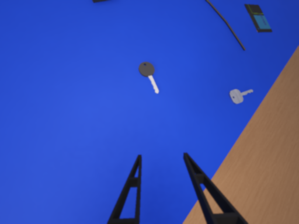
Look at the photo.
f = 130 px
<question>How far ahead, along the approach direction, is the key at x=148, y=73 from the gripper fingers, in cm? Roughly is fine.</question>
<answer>Estimated 13 centimetres.</answer>
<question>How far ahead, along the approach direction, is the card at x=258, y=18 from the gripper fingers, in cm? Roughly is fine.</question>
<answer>Estimated 29 centimetres.</answer>
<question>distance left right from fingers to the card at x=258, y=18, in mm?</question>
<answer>I'd say 270 millimetres right.</answer>
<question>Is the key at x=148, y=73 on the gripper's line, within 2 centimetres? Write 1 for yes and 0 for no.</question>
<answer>0</answer>
